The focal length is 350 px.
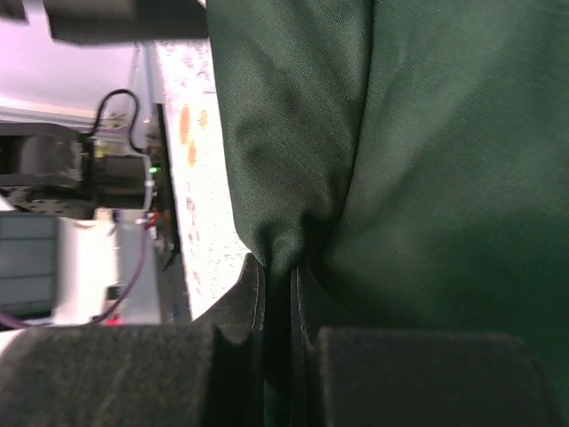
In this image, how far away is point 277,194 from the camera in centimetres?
12.8

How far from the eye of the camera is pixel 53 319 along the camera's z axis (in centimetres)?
191.3

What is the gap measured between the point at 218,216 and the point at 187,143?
0.345ft

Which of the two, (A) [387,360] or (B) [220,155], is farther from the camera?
(B) [220,155]

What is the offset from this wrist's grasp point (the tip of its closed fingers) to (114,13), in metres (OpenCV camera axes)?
(-0.073, -0.108, 0.002)

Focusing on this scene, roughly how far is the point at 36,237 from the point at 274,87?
7.682 ft

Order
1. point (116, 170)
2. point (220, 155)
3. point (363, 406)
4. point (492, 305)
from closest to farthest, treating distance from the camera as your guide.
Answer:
point (363, 406), point (492, 305), point (220, 155), point (116, 170)

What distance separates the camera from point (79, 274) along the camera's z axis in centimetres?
186.4

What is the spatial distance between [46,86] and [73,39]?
1.901 feet

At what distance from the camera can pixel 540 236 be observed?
8.1cm

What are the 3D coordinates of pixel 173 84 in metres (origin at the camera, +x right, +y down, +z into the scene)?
(-0.116, -0.139, 0.364)

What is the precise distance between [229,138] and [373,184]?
5.6 centimetres

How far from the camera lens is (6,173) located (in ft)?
0.995

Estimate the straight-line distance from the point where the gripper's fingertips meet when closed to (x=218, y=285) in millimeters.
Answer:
116

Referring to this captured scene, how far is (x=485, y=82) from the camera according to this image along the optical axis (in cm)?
9.1

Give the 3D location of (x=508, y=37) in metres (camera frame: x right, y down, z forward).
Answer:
(0.056, -0.045, 0.086)

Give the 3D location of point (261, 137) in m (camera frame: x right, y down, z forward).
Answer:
(-0.008, -0.030, 0.129)

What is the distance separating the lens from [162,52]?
415 millimetres

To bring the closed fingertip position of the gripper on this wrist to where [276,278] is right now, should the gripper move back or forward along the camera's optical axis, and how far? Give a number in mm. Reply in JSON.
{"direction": "back", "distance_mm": 29}

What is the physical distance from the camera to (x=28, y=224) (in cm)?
197.3

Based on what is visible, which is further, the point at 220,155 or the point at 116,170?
the point at 116,170

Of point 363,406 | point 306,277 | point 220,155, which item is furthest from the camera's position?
point 220,155

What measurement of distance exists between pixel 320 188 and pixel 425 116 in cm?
4.2

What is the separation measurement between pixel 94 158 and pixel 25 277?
201.7cm

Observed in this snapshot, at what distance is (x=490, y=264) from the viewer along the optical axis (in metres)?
0.091

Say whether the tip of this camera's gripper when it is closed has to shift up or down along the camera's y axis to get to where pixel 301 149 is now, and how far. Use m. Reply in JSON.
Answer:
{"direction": "up", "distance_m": 0.044}

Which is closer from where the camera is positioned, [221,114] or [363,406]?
[363,406]
